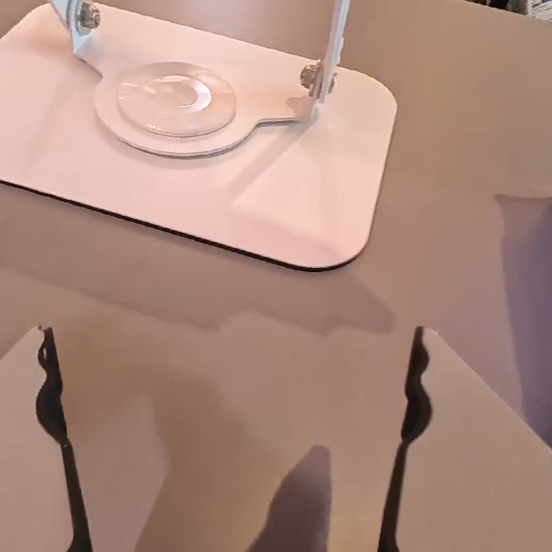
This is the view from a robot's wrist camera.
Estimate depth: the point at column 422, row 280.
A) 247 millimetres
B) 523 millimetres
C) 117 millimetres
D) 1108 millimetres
A)
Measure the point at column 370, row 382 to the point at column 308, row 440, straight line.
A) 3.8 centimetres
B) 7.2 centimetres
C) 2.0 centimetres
A)
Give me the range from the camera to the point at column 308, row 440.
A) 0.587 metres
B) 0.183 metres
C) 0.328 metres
B)
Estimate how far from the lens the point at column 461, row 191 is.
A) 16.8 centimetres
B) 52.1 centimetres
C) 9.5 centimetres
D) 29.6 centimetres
D)
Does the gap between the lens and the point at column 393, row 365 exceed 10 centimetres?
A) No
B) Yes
B)
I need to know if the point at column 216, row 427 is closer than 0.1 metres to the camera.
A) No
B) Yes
A)
